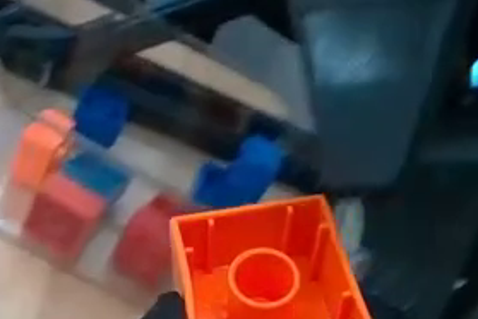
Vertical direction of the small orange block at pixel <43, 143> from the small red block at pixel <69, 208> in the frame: up
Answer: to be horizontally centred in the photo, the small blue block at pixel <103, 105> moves right.
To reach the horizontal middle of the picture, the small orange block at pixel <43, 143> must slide right.
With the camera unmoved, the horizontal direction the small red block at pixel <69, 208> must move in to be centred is right.
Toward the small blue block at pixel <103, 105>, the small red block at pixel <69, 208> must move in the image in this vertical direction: up.
